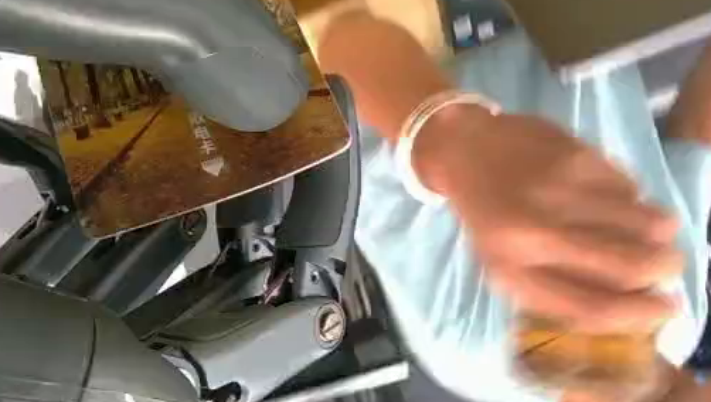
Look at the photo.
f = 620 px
[request] Which is the more distant of point (485,16) and point (664,33)?
[reply] It would be point (485,16).
[request] What is the distance between the camera and point (360,280)?
[reply] 1518 millimeters, roughly.
[request] distance from camera to point (585,92)?
[reply] Around 694 millimeters.
[request] Checking: how far is point (360,280) from point (585,92)?
[reply] It's about 914 millimeters.
